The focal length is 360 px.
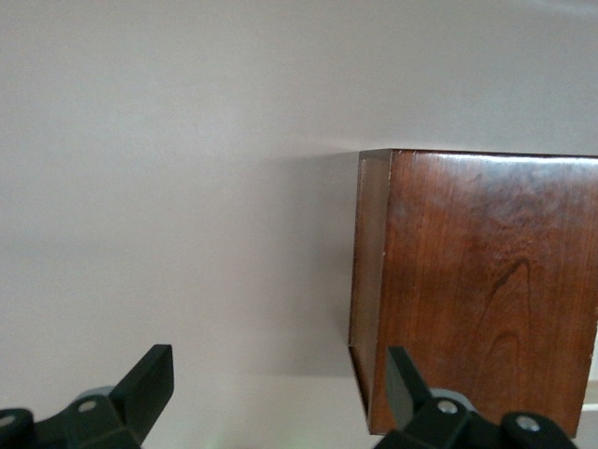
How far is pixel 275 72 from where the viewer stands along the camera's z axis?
1.874 feet

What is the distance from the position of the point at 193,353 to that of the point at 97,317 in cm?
18.4

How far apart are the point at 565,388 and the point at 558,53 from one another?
495 mm

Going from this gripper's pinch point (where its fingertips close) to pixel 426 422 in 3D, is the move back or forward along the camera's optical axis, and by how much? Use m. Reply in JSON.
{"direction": "back", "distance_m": 0.065}

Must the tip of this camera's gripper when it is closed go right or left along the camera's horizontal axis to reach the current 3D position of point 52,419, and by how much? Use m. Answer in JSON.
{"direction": "left", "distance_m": 0.064}

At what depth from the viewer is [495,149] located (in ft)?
1.94

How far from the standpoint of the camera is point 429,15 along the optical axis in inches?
21.93

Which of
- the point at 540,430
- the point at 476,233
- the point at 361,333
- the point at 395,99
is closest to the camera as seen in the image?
the point at 540,430

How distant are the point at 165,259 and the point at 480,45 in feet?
2.05

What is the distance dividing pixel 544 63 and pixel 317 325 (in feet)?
1.87

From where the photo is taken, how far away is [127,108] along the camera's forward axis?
22.88 inches

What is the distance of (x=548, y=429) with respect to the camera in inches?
3.69

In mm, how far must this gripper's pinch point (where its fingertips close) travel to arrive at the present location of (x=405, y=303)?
285

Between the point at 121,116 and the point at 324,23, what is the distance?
0.35m

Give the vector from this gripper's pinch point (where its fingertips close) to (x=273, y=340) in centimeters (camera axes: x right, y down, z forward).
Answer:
(-4.2, 14.0, 49.3)

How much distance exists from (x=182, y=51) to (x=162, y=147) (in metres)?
0.15

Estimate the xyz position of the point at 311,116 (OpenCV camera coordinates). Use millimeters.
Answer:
(16, -181, 584)

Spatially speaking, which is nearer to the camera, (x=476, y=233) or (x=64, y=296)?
(x=476, y=233)

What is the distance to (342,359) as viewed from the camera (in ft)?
2.18

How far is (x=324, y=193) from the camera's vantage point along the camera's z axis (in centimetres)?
60.7

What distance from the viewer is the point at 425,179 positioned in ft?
1.28

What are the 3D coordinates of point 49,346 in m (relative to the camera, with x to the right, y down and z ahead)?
(-0.462, 0.216, 0.658)

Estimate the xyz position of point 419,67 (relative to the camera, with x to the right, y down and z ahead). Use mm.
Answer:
(186, -254, 570)

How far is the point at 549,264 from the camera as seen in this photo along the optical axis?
0.41 meters

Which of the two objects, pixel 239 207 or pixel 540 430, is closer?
pixel 540 430

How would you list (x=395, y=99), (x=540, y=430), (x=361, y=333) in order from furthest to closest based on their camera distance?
1. (x=395, y=99)
2. (x=361, y=333)
3. (x=540, y=430)

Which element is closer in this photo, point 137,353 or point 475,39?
point 475,39
